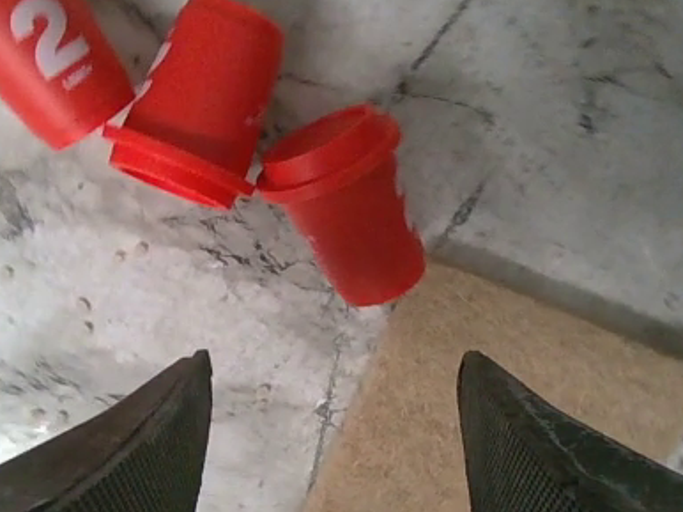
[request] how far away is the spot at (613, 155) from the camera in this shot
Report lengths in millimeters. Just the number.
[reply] 195
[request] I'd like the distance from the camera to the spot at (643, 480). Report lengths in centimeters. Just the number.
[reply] 8.1
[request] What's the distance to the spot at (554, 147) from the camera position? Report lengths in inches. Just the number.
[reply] 7.6
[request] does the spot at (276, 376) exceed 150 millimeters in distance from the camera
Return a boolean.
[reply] true
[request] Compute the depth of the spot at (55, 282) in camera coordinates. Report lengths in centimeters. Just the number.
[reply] 18.6
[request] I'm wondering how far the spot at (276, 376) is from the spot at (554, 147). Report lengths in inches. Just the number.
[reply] 4.0
